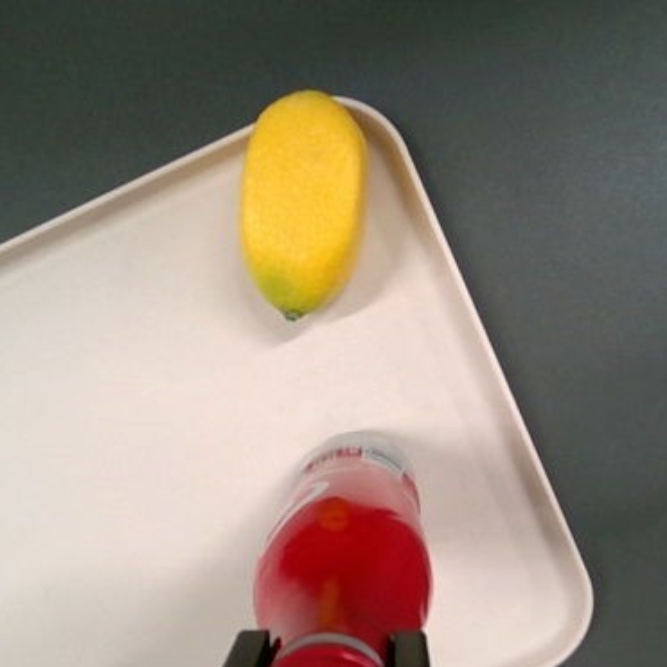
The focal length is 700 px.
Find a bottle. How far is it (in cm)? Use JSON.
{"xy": [344, 558], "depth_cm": 16.9}
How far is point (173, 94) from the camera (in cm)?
29.1
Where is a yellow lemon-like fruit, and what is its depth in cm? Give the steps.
Position in the image: (304, 202)
Opposite edges: (303, 90), (303, 315)
Apparent size = 315 - 90 = 225 px
True size ≈ 8.1 cm
Distance from the camera = focal length · true size / apparent size = 700 · 8.1 / 225 = 25.2 cm
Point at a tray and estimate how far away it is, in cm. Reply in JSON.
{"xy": [53, 540], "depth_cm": 31.0}
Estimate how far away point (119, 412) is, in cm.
30.5
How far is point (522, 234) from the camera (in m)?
0.295
